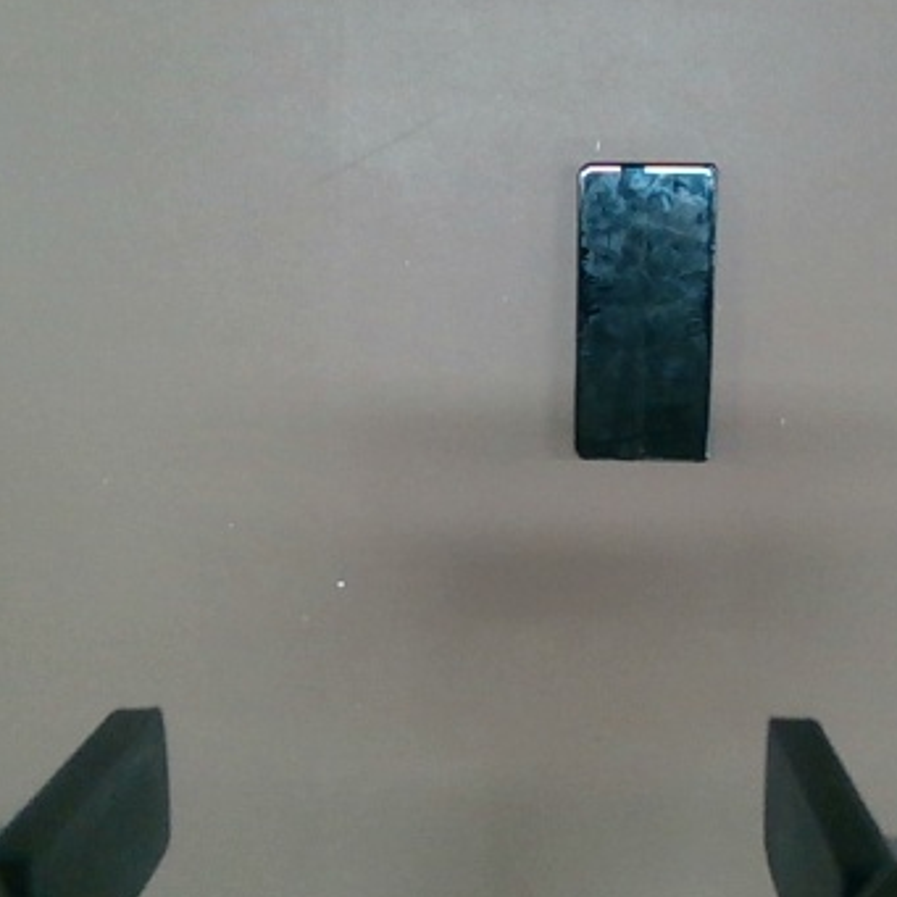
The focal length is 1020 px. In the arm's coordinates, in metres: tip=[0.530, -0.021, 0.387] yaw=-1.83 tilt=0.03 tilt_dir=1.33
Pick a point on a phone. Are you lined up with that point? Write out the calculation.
Phone: at (645, 214)
Spot straight below the gripper: (539, 396)
Error right in the image ≈ 0.057 m
Error up in the image ≈ 0.097 m
Image right, in the arm's axes = (cos(yaw), sin(yaw)) = (cos(-1.83), sin(-1.83)) = (-0.256, -0.967)
Image up, in the arm's axes = (-sin(yaw), cos(yaw)) = (0.967, -0.256)
Move = error right × image right + error up × image up = 0.057 × (-0.256, -0.967) + 0.097 × (0.967, -0.256) = (0.079, -0.080) m
Target = tip + move = (0.530, -0.021) + (0.079, -0.080) = (0.609, -0.101) m
Distance to move = √(0.079² + (-0.080)²) = 0.112 m
Lined up (within 0.02 m)? 0.112 ≥ 0.02, so no
